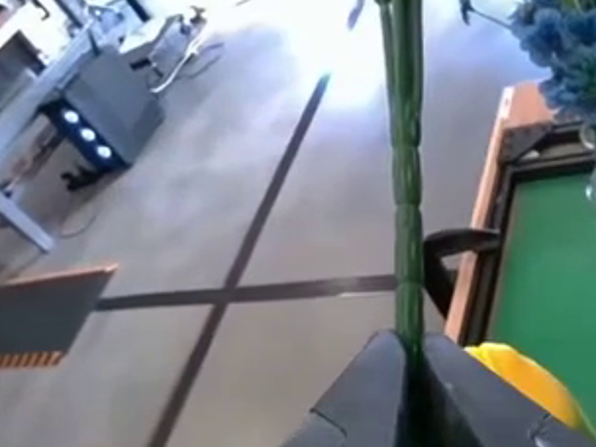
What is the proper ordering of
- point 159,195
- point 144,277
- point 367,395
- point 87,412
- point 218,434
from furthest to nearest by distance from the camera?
point 159,195 → point 144,277 → point 87,412 → point 218,434 → point 367,395

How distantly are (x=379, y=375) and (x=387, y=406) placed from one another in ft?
0.03

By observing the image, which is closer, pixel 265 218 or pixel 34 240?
pixel 265 218

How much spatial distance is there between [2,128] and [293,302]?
6.336 feet

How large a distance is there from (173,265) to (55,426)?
725 mm

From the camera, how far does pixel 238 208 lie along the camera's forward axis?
2633 millimetres

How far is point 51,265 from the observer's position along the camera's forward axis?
3.13 metres

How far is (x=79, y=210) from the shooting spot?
3.40 m

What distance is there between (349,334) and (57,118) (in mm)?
2156

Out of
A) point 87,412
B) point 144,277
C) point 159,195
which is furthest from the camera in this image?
point 159,195

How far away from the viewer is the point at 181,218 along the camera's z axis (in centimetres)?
280.5

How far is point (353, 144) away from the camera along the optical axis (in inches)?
99.15

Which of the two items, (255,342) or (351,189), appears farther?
(351,189)

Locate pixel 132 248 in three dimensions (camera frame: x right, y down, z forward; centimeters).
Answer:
(-72.0, 11.1, 286.4)

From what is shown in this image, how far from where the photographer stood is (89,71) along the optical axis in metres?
3.33

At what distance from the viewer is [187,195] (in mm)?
2927

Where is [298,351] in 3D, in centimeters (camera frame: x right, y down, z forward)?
(0.7, 38.8, 190.4)

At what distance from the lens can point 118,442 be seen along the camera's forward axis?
2045mm

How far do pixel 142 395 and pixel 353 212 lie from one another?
94.5 cm

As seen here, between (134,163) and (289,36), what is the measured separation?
109.4 centimetres

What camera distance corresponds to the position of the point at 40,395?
2455 millimetres

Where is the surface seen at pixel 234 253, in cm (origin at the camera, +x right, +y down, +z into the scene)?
(-23.4, 11.7, 242.9)
